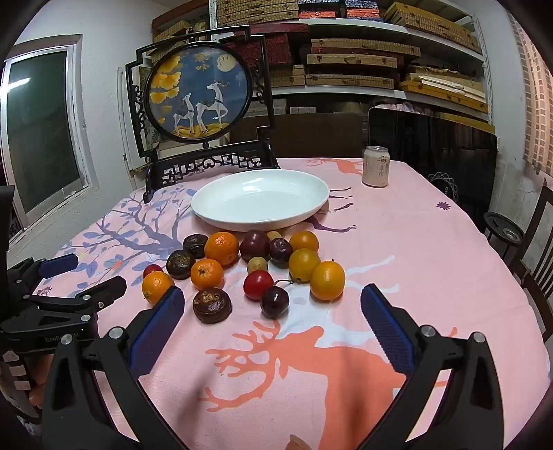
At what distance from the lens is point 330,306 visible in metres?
0.20

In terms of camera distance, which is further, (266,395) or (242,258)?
(242,258)

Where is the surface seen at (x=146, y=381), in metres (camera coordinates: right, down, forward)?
(-0.115, 0.140, 0.126)

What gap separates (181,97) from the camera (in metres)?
0.46

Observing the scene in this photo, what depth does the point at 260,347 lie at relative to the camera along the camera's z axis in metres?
0.17

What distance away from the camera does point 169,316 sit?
3.54 inches

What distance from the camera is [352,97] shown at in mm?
1074

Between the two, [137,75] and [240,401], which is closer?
[240,401]

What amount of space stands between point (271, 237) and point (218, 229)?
10.8 cm

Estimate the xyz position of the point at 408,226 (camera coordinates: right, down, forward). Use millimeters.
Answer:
(221, 0, 298)

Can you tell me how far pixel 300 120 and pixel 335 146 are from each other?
0.26 m

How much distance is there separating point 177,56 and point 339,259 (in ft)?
2.05

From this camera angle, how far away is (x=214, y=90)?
1.577ft

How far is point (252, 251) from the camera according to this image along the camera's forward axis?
0.836ft

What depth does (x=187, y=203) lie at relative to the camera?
45.6cm

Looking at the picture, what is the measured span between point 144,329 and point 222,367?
0.11 meters

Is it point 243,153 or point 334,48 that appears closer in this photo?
point 243,153

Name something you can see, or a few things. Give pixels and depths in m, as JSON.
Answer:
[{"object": "table", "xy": [432, 248], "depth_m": 0.243}, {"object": "plate", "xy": [258, 205], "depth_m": 0.404}, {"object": "fruits", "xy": [255, 266], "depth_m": 0.237}, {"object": "can", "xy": [376, 166], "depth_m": 0.428}, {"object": "framed screen", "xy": [199, 103], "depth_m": 0.487}]
